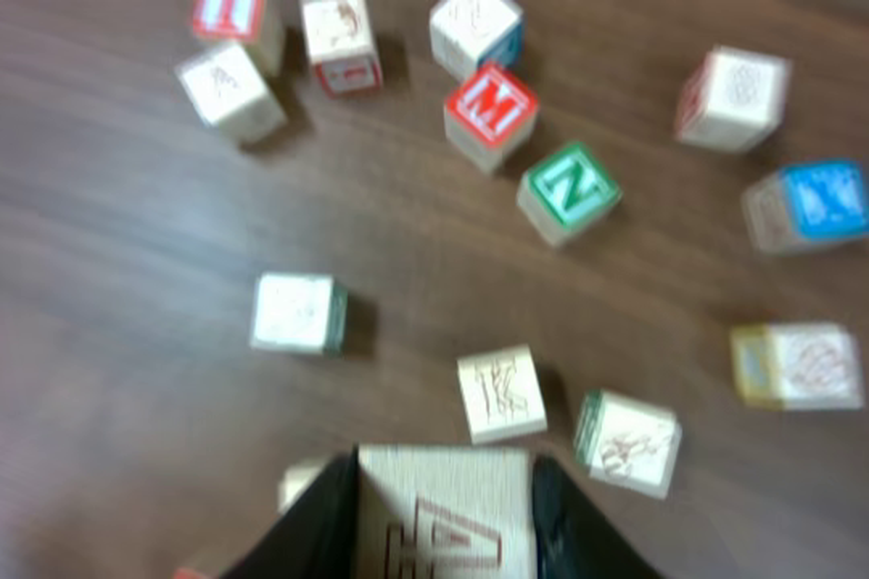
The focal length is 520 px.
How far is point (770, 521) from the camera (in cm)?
22.3
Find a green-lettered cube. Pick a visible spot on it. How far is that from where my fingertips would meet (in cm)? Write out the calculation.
Where the fingertips would meet: pixel (444, 480), depth ≈ 9.5 cm
Green-lettered cube: pixel (570, 192), depth ≈ 21.6 cm
Ahead = object depth - fingertip depth = 21.6 - 9.5 = 12.1 cm
Right of the fingertips ≈ 5.2 cm
Down from the fingertips ≈ -7.5 cm
Distance = √(ahead² + right² + down²) = √(12.1² + 5.2² + (-7.5)²) = 15.2 cm
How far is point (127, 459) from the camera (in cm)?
23.7
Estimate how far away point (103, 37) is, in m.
0.269
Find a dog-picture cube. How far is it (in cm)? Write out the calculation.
Location: (473, 24)
Edges: (432, 40), (522, 40)
Size in the image = 522 - 432 = 90 px
True size ≈ 4.1 cm
Distance = focal length × true size / size in the image = 520 × 4.1 / 90 = 23.7 cm
